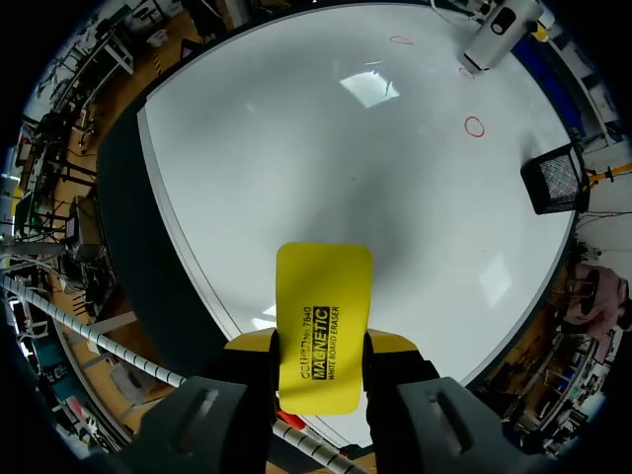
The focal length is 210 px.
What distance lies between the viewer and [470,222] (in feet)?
0.568

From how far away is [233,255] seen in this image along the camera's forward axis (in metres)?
0.171

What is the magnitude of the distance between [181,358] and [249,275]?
14.2 cm

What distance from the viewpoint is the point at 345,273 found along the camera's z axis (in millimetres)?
93

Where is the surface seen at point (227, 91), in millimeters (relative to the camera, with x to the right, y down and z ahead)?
(-108, -174, 176)

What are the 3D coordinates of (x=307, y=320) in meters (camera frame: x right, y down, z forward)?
(-0.006, 0.036, 0.091)

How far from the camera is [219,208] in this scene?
0.172 metres

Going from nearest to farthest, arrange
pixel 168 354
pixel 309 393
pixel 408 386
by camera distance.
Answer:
pixel 408 386, pixel 309 393, pixel 168 354

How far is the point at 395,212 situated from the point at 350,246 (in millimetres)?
99

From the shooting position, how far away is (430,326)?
171 millimetres

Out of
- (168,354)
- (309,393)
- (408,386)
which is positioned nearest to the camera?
(408,386)

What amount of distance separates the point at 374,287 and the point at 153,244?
230 mm

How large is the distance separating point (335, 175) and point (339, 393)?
16.2 cm

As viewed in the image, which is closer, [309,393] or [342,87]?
[309,393]

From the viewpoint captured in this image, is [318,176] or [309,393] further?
[318,176]

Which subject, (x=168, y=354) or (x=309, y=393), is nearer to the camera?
(x=309, y=393)

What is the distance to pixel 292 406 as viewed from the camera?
3.49 inches

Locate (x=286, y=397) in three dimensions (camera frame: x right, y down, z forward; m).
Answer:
(-0.019, 0.085, 0.089)

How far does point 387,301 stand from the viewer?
0.171 metres

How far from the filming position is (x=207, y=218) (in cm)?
17.2

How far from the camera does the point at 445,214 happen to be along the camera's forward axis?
0.173 m

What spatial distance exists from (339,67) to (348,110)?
0.071 meters

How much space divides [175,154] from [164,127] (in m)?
0.057
